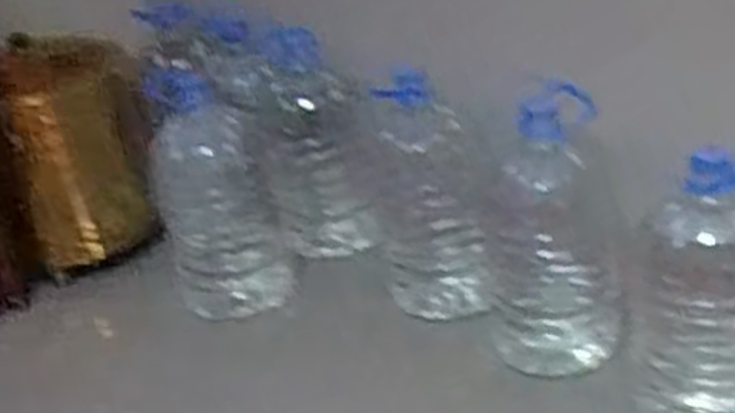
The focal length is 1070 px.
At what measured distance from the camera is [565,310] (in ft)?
6.02

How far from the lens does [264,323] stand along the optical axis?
2.27 m

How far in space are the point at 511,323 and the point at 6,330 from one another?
1111mm

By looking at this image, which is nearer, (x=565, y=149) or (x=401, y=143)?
(x=565, y=149)

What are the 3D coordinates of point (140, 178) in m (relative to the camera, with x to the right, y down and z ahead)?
(-0.470, -0.057, 2.299)

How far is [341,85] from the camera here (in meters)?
2.23

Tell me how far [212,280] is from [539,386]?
2.475 feet

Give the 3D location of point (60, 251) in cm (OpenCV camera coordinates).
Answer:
(-68.5, 10.1, 249.3)

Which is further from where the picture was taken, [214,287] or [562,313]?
[214,287]

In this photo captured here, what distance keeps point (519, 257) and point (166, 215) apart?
0.81 metres

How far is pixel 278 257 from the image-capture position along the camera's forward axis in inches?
89.23

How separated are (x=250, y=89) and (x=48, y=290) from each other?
2.032ft

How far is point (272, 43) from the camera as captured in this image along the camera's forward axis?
226.1cm

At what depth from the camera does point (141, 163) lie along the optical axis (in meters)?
2.28

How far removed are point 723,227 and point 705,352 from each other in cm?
21.2

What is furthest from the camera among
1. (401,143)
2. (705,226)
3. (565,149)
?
(401,143)

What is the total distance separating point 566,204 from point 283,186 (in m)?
0.69

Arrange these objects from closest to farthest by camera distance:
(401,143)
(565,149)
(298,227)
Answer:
(565,149) → (401,143) → (298,227)

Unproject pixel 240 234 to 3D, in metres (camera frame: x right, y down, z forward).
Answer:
(-0.262, 0.058, 2.273)

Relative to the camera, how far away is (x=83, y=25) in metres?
2.51

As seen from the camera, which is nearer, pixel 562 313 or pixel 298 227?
pixel 562 313

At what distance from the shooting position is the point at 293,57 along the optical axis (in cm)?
227.0

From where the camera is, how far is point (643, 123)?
171.8 cm
